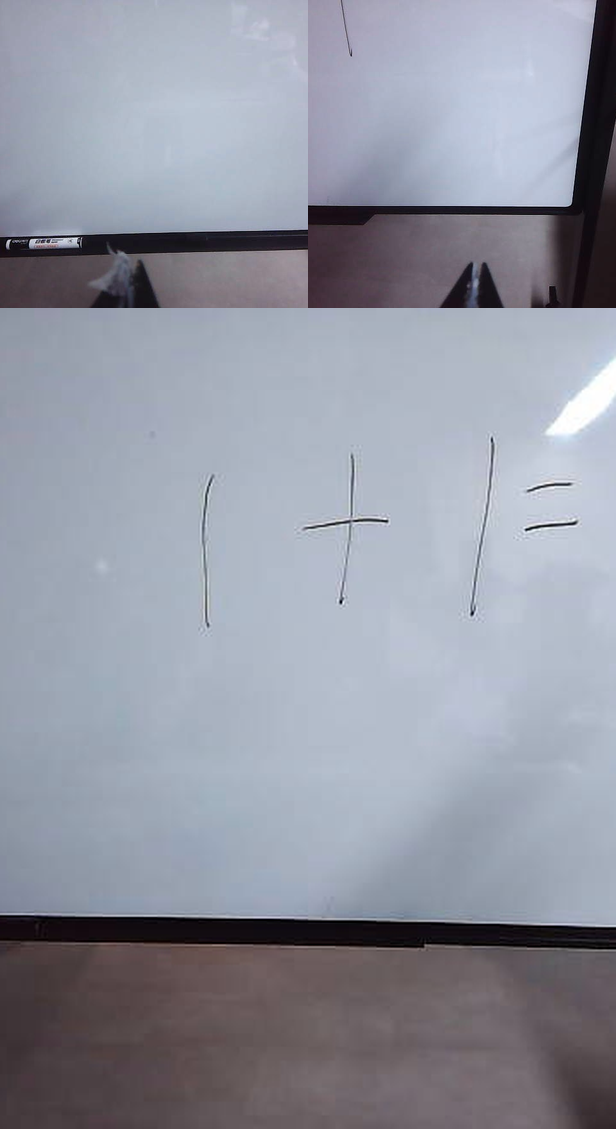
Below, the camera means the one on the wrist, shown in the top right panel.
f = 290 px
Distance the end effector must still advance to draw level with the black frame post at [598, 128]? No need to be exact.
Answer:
11 in
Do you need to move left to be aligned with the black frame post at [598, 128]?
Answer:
nope
